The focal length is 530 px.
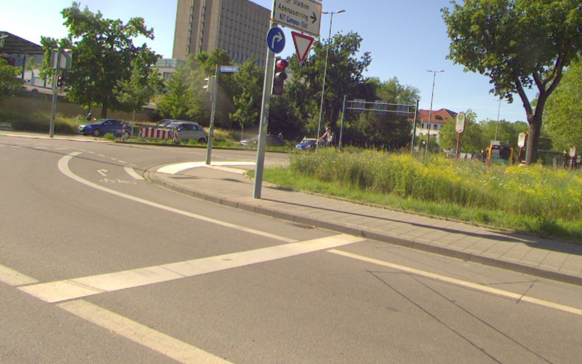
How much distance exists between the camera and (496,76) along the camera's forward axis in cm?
2530

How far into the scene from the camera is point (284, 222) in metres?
10.4

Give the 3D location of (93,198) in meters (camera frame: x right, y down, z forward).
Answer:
(-3.80, 0.30, 10.42)

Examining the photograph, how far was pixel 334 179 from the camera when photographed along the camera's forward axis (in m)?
15.3

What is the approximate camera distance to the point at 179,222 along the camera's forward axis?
352 inches

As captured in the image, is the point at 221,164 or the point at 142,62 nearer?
the point at 221,164

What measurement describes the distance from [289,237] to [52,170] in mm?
8196

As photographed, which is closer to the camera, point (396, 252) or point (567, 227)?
point (396, 252)

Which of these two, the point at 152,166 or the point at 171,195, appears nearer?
the point at 171,195

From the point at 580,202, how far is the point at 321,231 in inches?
252

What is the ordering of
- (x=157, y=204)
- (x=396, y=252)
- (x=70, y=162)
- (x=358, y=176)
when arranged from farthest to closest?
(x=70, y=162) → (x=358, y=176) → (x=157, y=204) → (x=396, y=252)

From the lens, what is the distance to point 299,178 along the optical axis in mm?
15604

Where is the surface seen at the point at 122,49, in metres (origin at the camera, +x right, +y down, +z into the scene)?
(-17.84, -13.55, 56.24)

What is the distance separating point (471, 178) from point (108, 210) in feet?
33.6

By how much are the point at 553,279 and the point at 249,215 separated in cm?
555

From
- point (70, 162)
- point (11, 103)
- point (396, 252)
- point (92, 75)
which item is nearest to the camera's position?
point (396, 252)

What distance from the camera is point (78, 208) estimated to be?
9.25 m

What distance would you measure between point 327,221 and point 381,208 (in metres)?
2.73

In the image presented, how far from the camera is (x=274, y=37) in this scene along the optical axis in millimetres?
11865

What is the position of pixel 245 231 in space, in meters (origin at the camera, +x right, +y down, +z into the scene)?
(-0.76, 0.78, 8.93)

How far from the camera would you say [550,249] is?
957 centimetres

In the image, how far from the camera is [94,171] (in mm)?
15096

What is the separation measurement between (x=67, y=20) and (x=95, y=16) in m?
2.58
